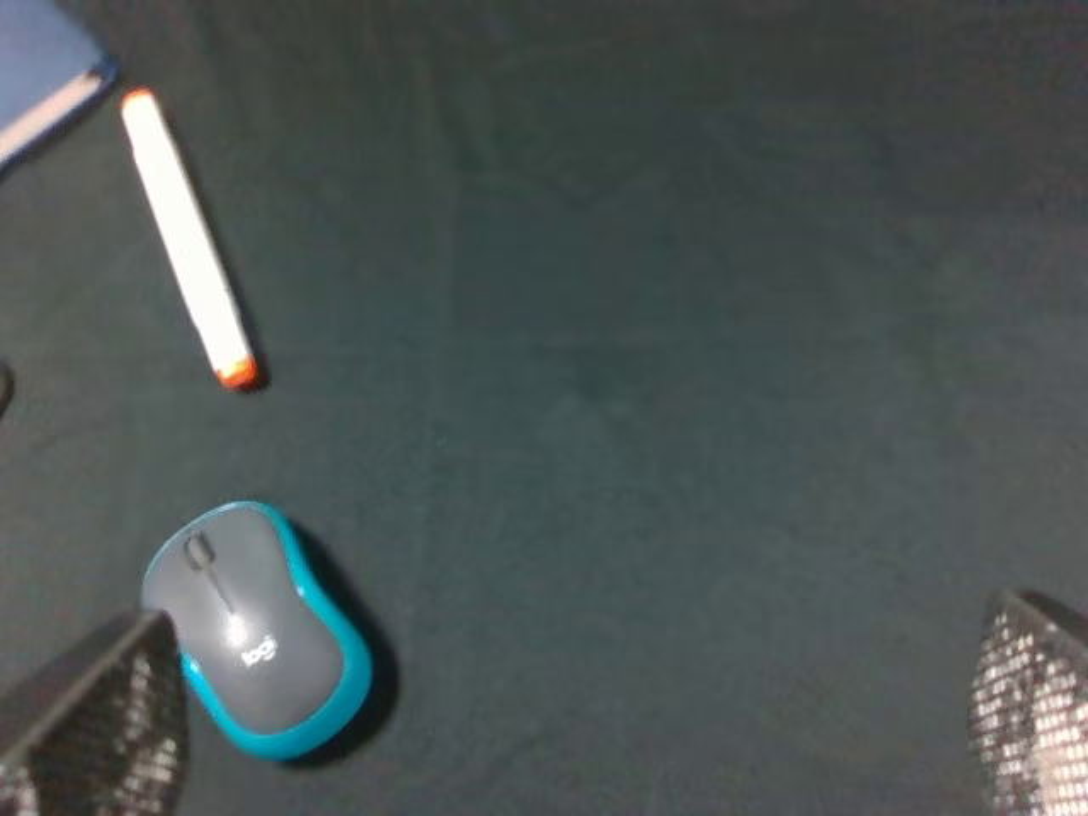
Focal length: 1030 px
Can you estimate how wide the pen at 189,238 actually is? 2.1 cm.
Camera-to-mouse at 257,628 range? 35.2 cm.
The pen at 189,238 — depth? 43.6 cm.
